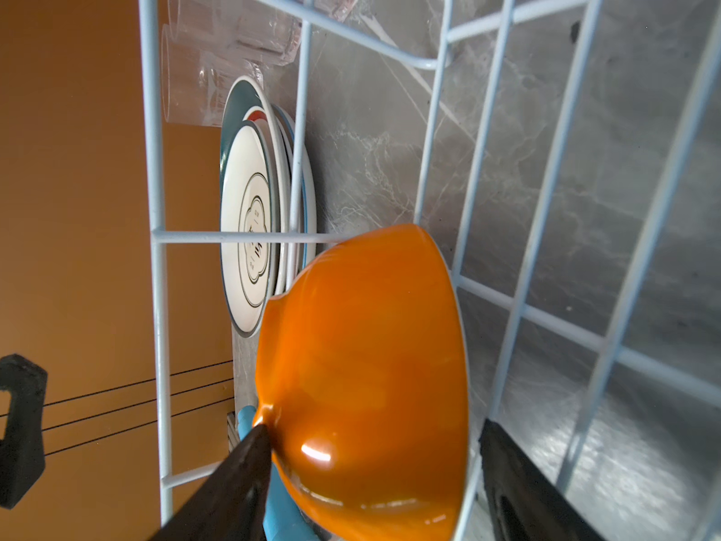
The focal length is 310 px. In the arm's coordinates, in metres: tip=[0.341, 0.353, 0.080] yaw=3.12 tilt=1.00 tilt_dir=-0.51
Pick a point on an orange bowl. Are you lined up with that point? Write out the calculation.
Orange bowl: pixel (365, 352)
Where the gripper would land if lowered straight down: (373, 438)
Error right in the picture: about 0.005 m (measured in the arm's xy plane; from this camera angle, the point appears left of the landing spot)
Error up in the picture: about 0.028 m
Picture right, in the arm's axes = (cos(yaw), sin(yaw)) = (cos(3.12), sin(3.12)) = (-1.000, 0.022)
Picture up, in the arm's axes = (-sin(yaw), cos(yaw)) = (-0.022, -1.000)
Move = error right * picture right + error up * picture up = 0.005 * (-1.000, 0.022) + 0.028 * (-0.022, -1.000) = (-0.006, -0.028) m
New position = tip + move = (0.341, 0.353) + (-0.006, -0.028) = (0.335, 0.325) m
Distance to move = sqrt((-0.006)^2 + (-0.028)^2) = 0.029 m
Lined up (within 0.02 m)? 0.029 >= 0.02, so no
